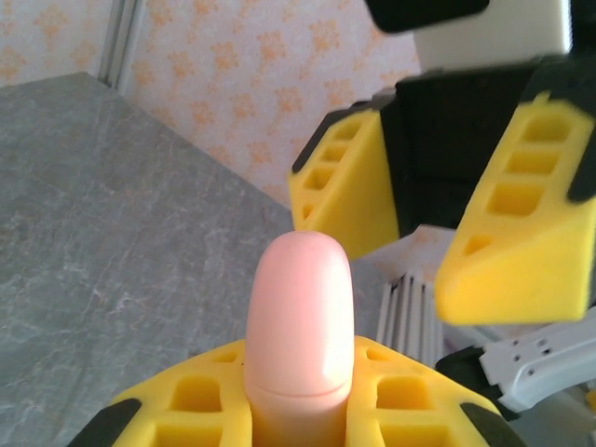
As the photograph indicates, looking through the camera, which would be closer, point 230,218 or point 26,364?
point 26,364

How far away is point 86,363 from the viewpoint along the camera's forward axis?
35.6 centimetres

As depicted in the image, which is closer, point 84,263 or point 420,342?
point 84,263

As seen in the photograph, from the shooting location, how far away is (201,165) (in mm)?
674

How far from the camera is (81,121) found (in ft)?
1.950

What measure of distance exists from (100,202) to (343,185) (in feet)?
1.544

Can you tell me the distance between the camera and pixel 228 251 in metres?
0.556

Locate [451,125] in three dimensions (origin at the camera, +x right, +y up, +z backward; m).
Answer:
(0.062, 0.039, -0.143)

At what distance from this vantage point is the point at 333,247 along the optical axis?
0.238 feet

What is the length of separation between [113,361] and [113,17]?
0.615 meters

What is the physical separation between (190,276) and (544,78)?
1.486 feet

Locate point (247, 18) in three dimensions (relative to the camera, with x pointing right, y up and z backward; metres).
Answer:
(-0.079, 0.354, -0.624)

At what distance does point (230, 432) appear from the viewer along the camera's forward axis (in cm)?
5.4

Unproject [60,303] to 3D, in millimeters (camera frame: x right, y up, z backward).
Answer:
(-247, -83, -384)

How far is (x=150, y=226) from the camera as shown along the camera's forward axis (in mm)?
514

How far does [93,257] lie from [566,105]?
47.0 centimetres

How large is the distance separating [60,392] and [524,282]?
389 mm

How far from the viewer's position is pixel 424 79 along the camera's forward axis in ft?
0.461

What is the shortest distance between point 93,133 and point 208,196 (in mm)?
208

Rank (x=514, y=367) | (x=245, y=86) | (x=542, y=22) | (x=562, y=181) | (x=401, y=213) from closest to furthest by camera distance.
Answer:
(x=562, y=181), (x=542, y=22), (x=401, y=213), (x=514, y=367), (x=245, y=86)

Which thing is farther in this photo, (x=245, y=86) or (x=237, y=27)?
(x=245, y=86)

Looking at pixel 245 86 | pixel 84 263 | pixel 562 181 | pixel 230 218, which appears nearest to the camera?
pixel 562 181

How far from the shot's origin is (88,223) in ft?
1.540
